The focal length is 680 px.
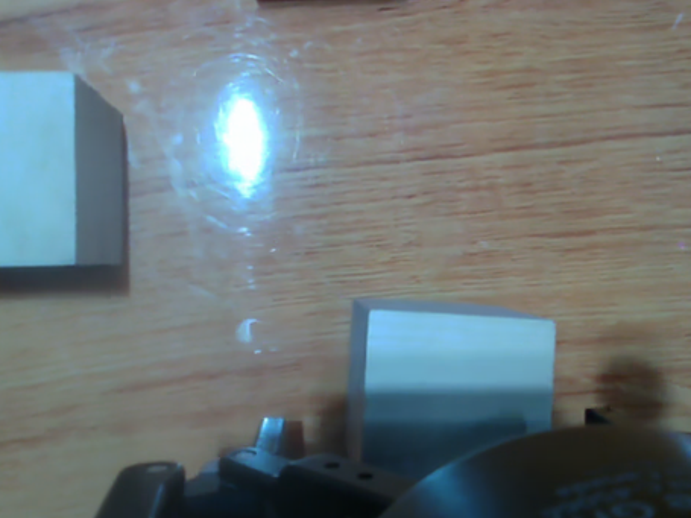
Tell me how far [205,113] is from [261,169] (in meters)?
0.032

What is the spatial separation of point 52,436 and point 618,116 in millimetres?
263

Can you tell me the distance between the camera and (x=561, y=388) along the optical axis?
287 mm

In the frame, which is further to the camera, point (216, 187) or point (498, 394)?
point (216, 187)

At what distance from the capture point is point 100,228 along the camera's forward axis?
0.782 ft

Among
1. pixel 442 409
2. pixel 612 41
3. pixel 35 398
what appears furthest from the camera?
pixel 612 41

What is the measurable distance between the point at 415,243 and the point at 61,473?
168mm

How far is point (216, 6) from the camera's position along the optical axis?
27.4 cm

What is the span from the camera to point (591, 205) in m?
0.288

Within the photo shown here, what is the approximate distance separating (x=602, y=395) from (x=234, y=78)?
19.8cm

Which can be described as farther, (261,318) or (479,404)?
(261,318)

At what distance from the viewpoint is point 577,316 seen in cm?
28.7

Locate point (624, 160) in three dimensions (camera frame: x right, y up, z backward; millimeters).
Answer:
(115, 41, -289)

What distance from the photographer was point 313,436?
10.94 inches

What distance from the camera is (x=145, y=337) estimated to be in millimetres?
272

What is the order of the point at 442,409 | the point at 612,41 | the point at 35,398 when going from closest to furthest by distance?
the point at 442,409
the point at 35,398
the point at 612,41

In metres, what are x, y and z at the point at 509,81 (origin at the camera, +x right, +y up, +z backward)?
(0.067, 0.073, -0.285)

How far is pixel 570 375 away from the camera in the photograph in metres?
0.287

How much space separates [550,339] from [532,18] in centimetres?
13.9

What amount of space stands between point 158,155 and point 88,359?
0.282 feet

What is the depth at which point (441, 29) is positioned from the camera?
28.2cm

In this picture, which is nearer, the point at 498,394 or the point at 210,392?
the point at 498,394

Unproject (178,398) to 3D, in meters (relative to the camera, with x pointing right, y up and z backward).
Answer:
(-0.067, -0.056, -0.273)
